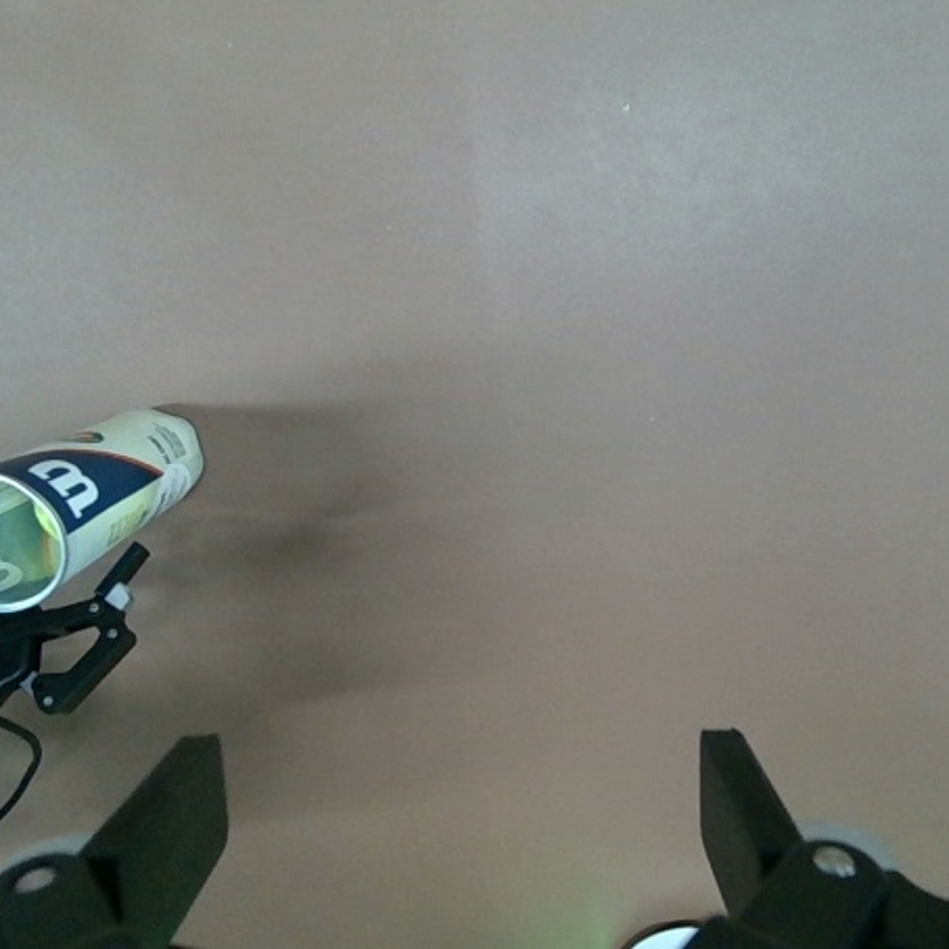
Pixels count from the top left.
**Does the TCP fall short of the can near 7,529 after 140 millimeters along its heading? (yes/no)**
yes

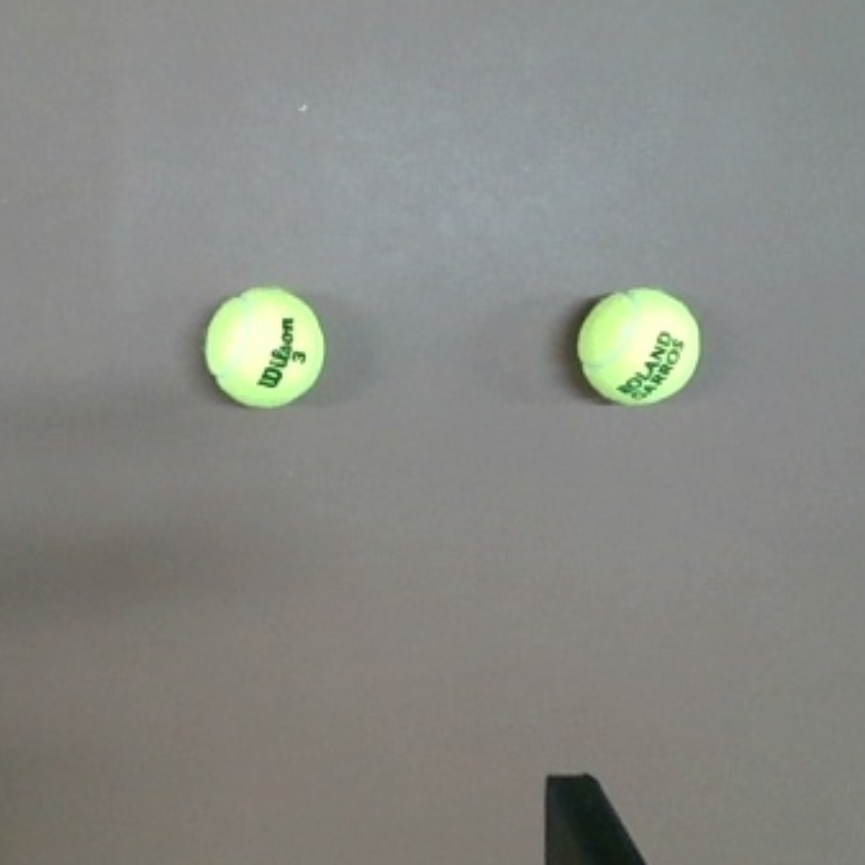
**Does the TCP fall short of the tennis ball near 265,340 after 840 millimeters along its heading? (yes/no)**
no

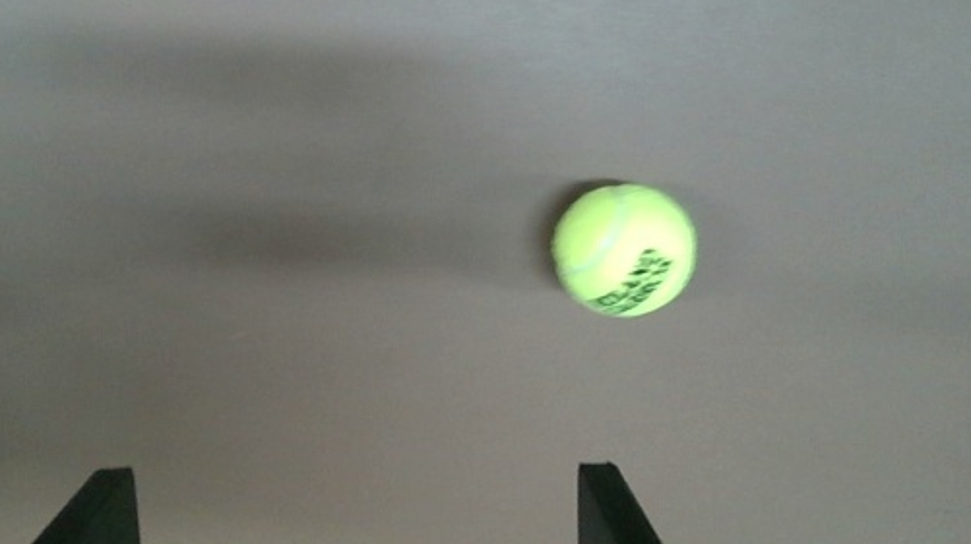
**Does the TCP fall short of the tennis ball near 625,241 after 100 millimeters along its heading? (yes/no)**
yes

